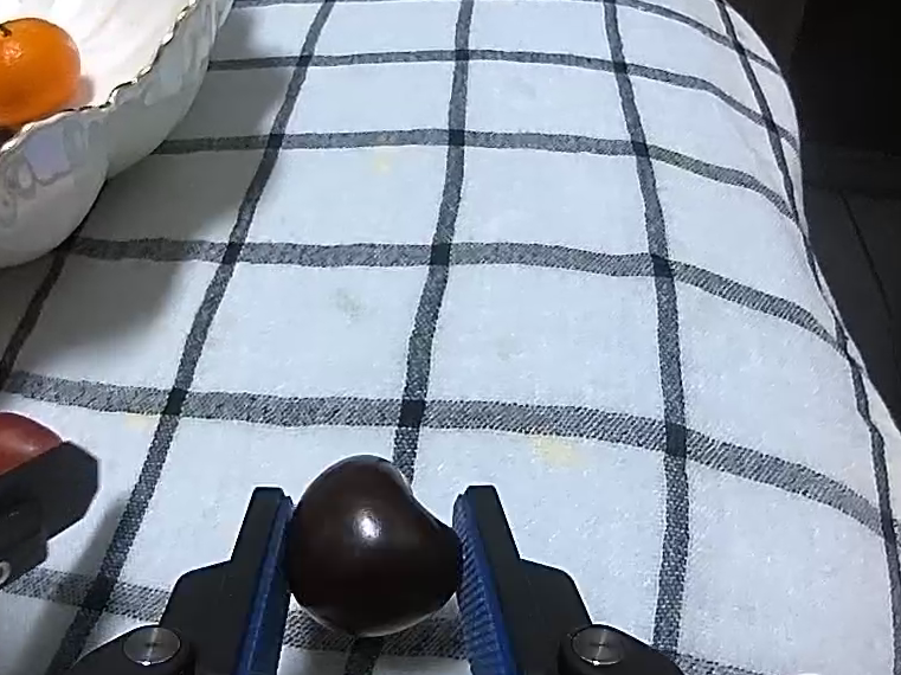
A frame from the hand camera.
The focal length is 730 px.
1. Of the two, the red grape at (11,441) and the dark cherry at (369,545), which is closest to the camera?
Pretty sure it's the dark cherry.
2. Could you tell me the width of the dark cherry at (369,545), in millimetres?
27 millimetres, roughly.
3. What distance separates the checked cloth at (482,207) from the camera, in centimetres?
It's roughly 21.0 centimetres from the lens.
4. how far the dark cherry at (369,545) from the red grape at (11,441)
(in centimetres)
Looks like 10.2 centimetres.
